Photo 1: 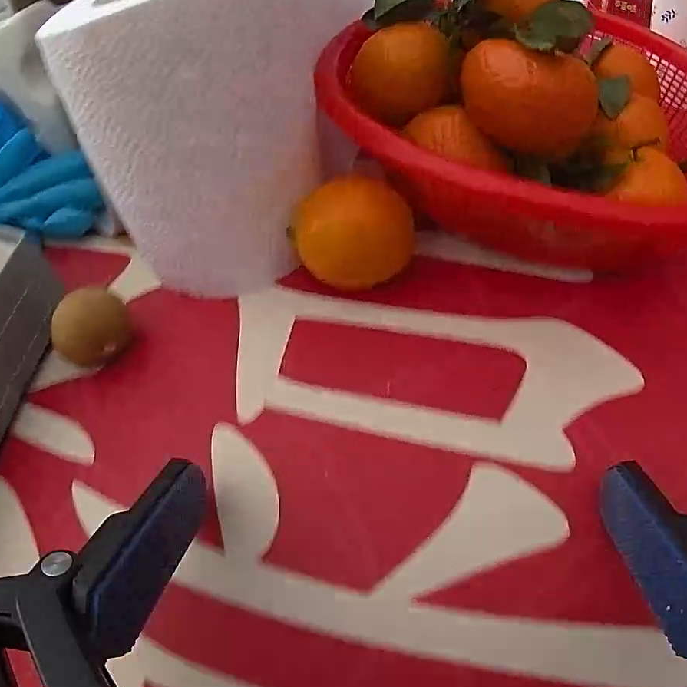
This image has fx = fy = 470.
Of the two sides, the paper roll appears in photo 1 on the left.
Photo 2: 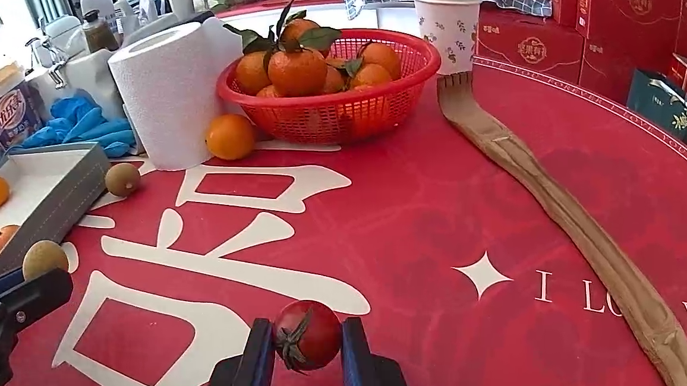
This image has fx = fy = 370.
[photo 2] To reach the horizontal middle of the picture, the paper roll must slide right.
